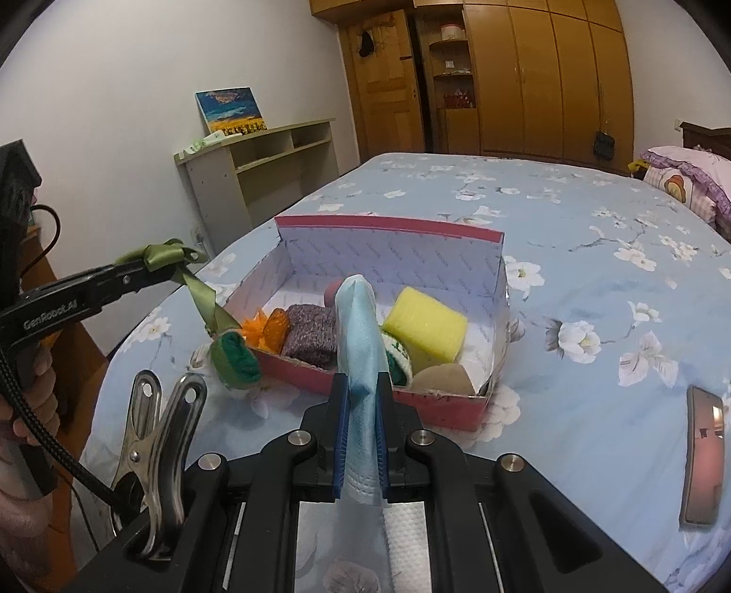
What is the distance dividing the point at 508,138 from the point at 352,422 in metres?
2.87

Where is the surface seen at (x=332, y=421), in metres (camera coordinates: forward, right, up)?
(0.085, -0.010, -0.039)

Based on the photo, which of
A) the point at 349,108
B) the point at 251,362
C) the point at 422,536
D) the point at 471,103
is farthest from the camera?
the point at 349,108

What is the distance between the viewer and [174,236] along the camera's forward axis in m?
1.31

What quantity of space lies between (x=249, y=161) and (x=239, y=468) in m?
1.87

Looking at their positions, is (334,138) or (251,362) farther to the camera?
(334,138)

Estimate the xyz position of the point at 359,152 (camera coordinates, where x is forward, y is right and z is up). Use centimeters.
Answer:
(328.0, -6.7, 177.9)

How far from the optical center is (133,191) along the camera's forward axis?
1012mm

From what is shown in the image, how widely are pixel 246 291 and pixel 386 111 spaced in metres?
3.22

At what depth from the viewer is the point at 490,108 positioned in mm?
2063

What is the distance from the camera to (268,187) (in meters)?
1.90

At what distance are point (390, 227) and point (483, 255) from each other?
10.2cm

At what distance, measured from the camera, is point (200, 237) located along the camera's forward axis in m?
1.47

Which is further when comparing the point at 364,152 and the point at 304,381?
the point at 364,152

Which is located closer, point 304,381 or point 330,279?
point 304,381

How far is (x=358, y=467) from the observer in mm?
94

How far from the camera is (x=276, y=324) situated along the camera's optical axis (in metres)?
0.27

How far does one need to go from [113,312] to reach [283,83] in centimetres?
208.6

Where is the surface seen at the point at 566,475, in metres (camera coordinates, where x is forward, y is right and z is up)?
(0.144, 0.148, -0.128)

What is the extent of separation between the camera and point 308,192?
7.518 feet

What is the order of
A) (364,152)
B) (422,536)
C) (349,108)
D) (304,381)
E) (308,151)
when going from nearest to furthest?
(422,536) < (304,381) < (308,151) < (349,108) < (364,152)

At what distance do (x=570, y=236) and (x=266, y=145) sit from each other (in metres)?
1.73

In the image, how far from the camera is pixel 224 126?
4.548 ft
